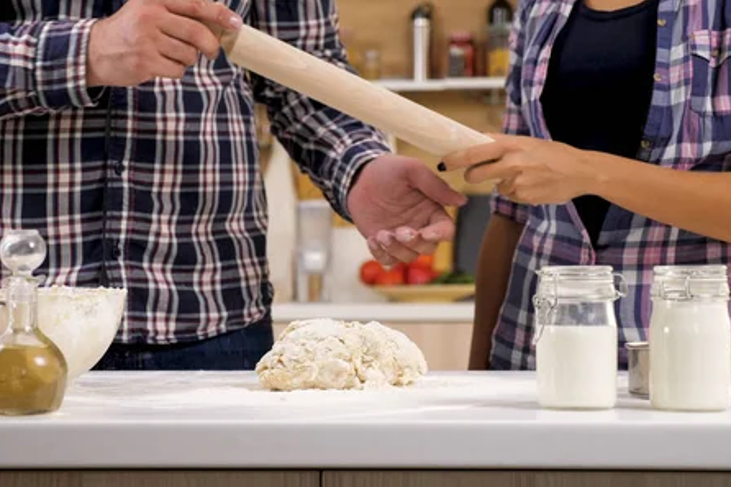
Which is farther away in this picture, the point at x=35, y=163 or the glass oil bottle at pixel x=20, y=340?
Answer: point at x=35, y=163
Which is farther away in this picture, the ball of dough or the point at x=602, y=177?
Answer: point at x=602, y=177
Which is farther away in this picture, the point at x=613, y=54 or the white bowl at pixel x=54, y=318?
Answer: point at x=613, y=54
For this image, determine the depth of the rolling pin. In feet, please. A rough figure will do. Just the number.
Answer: 9
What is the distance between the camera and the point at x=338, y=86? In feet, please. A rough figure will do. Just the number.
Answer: 9
